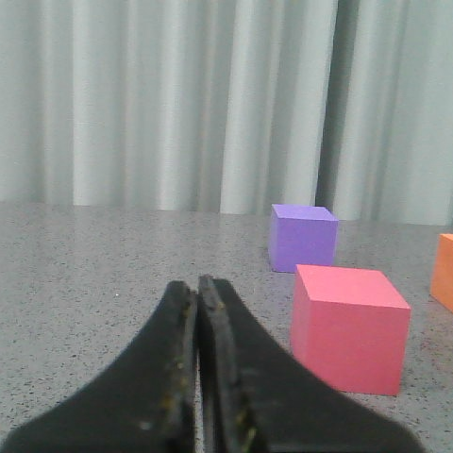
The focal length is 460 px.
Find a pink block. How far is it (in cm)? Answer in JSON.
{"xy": [351, 315], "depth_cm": 28.4}
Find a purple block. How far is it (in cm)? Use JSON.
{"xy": [303, 231], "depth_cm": 47.9}
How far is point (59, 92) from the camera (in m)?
0.71
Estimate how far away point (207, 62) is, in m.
0.70
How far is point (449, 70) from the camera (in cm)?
66.6
